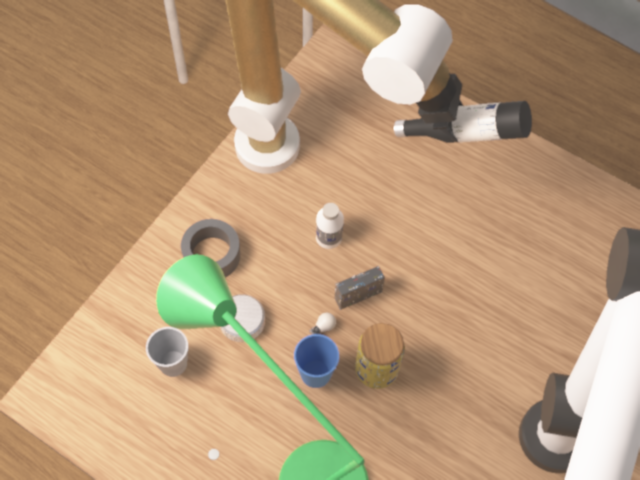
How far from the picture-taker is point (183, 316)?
4.306ft

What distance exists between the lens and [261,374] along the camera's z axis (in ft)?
5.606

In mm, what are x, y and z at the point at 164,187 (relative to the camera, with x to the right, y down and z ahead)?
(-445, -150, 2679)

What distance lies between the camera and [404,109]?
1.982 m

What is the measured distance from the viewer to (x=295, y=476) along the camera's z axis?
63.30 inches

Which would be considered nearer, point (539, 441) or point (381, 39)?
point (381, 39)

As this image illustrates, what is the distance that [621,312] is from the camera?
1190 millimetres

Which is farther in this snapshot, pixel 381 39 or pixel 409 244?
pixel 409 244

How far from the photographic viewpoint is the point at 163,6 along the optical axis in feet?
9.781

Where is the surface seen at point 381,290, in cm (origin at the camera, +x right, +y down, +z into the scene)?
(11.7, 9.6, 177.6)

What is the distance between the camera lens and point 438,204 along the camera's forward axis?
1.878 metres

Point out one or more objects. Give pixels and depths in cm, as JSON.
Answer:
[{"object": "box", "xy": [359, 287], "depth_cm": 171.4}, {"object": "bottle", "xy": [476, 123], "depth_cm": 152.1}]

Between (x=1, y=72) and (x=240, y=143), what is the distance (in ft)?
4.241

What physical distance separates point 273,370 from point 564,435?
0.514 m

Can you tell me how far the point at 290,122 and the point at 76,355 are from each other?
0.628 metres

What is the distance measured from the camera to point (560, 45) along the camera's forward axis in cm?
294.0

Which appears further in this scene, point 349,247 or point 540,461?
point 349,247

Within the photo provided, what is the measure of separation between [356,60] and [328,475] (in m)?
0.906
